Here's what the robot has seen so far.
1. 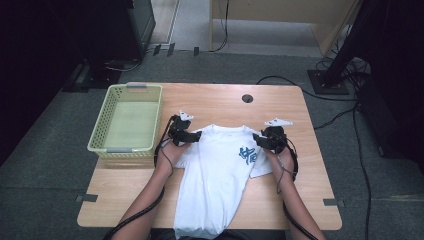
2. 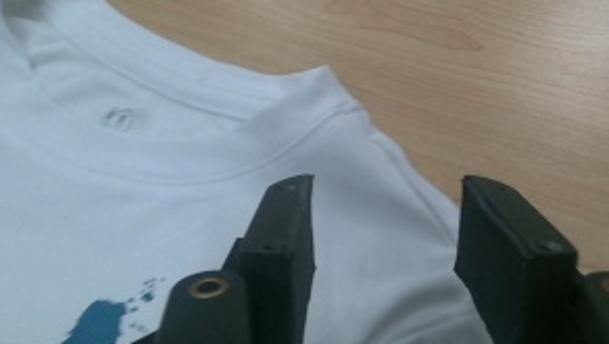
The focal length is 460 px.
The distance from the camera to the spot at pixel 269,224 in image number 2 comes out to 8.1 cm.
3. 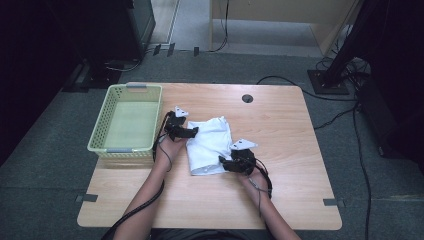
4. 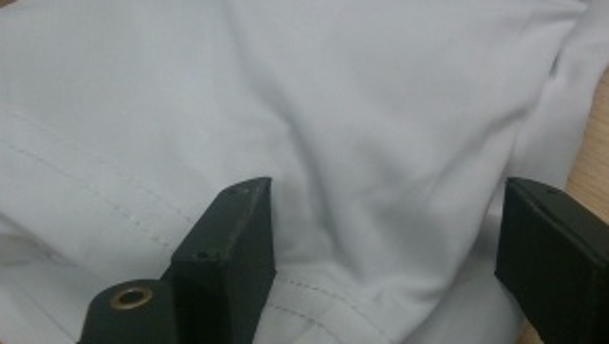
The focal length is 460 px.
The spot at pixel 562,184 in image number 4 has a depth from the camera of 10.0 cm.
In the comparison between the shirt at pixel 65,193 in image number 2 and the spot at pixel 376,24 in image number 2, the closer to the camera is the shirt at pixel 65,193 in image number 2.
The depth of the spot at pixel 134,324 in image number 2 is 12.7 cm.
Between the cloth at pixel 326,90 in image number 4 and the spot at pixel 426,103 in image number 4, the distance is 2.5 cm.
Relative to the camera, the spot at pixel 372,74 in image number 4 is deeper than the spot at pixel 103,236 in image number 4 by 2.1 cm.
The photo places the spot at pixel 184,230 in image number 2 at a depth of 14.1 cm.
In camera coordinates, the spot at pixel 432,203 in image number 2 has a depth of 12.1 cm.
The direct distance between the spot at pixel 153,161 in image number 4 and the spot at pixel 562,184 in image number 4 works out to 9.6 cm.
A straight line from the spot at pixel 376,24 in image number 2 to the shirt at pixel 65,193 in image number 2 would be 12.7 cm long.
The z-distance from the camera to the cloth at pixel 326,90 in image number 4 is 11.6 cm.
